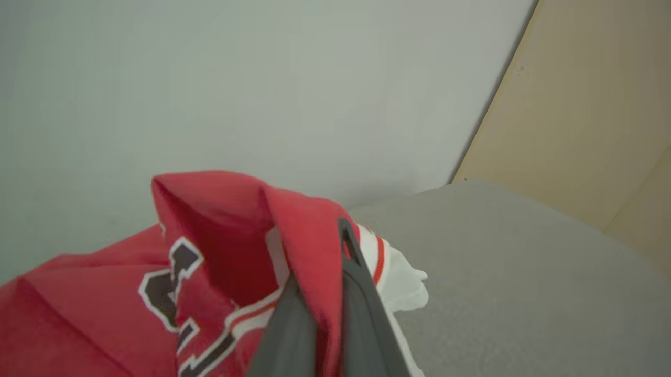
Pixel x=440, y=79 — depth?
25.9 inches.
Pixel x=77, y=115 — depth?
11.9 inches.
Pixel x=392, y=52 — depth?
21.4 inches.
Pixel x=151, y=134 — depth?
14.3 inches.
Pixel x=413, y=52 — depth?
22.7 inches.
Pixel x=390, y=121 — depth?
25.9 inches.
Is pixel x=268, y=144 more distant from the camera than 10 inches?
Yep.
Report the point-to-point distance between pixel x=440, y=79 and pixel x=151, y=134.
26.0 inches.
